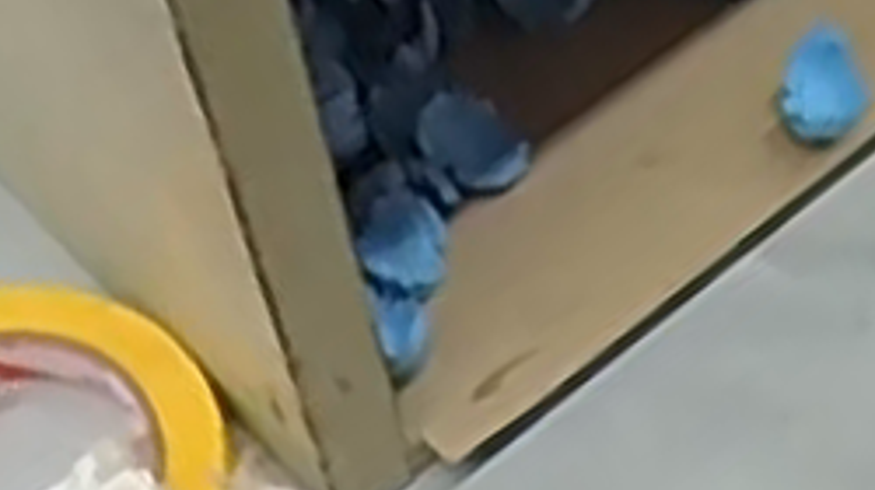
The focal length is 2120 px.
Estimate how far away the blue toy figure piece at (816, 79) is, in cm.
50.7
